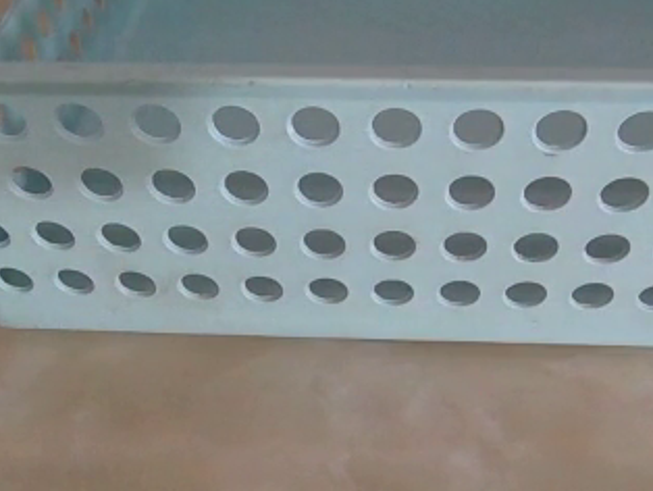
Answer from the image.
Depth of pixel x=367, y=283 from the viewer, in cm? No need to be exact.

Approximately 18 centimetres.

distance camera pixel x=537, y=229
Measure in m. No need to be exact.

Approximately 0.17 metres.

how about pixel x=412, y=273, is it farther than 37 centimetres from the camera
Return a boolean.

False

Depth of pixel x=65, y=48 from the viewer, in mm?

Approximately 261 millimetres.

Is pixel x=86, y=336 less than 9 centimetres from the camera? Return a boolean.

False

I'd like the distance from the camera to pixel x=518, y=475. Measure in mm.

Approximately 176 millimetres.

